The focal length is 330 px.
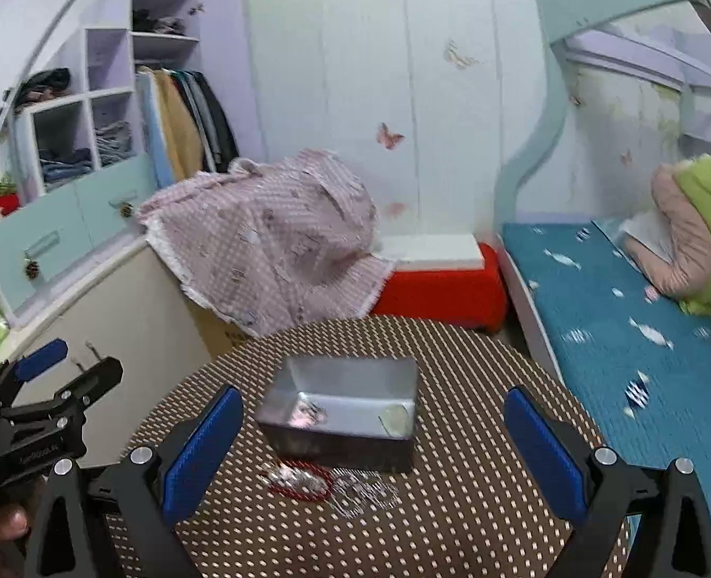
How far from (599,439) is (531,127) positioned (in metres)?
1.422

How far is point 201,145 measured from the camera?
1.156 m

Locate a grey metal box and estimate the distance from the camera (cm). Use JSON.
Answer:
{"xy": [344, 409], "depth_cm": 34.8}

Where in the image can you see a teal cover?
[662, 353]

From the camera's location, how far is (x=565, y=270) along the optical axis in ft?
3.395

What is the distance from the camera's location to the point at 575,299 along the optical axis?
883 millimetres

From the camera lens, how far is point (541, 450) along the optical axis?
0.075 m

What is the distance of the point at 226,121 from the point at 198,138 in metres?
0.255

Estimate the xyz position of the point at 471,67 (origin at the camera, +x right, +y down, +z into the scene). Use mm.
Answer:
(493, -984, 1123)

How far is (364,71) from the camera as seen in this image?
1225 mm

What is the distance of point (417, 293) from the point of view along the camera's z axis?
134.6 centimetres

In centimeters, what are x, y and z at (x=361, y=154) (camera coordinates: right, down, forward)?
(2.1, -63.1, 143.8)

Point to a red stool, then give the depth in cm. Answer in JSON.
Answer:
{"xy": [441, 285], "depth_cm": 130.9}

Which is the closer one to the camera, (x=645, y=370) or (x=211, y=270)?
(x=645, y=370)

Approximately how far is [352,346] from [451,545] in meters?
0.292

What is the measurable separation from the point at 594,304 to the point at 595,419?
47.2 centimetres

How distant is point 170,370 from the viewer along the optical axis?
103.5cm

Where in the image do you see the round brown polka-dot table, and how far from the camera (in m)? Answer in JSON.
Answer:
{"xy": [425, 559], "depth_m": 0.189}

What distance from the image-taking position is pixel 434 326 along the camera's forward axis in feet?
1.490

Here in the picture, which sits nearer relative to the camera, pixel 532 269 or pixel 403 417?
pixel 403 417

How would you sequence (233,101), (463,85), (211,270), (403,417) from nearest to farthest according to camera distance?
(403,417)
(211,270)
(463,85)
(233,101)
